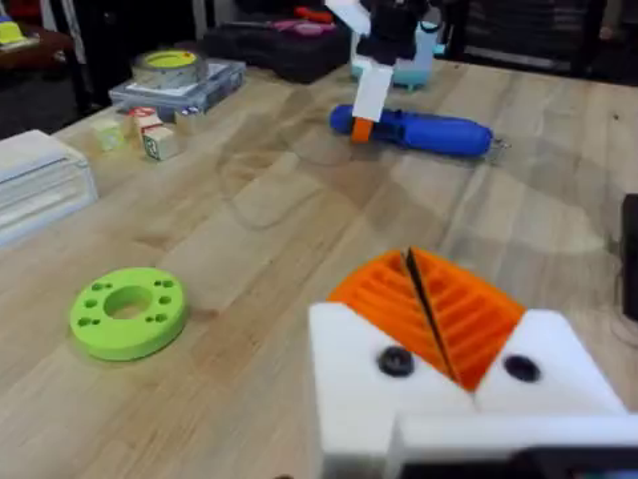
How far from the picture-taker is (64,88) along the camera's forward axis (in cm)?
320.4

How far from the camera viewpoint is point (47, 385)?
0.331m

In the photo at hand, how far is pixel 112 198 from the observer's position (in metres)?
0.524

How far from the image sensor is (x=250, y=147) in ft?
2.067

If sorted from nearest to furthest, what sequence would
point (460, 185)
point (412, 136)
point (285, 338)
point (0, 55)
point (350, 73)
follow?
1. point (285, 338)
2. point (460, 185)
3. point (412, 136)
4. point (350, 73)
5. point (0, 55)

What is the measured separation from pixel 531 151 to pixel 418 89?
9.37 inches

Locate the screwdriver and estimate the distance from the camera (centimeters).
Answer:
(414, 132), 60.5 centimeters

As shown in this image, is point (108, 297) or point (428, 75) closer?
point (108, 297)

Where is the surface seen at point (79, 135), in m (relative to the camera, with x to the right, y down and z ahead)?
(-0.331, -0.144, 0.651)

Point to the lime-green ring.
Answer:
(130,309)

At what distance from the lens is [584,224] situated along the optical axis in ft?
1.664

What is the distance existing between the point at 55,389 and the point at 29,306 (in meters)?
0.097

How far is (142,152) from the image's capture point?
24.18 inches

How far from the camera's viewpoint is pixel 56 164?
1.624 ft

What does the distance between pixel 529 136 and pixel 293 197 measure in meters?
0.351

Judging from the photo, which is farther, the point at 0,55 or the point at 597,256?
the point at 0,55

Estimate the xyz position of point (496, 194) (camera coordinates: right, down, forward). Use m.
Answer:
(0.195, -0.049, 0.548)

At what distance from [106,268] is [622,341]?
1.413 feet

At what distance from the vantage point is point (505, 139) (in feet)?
2.168
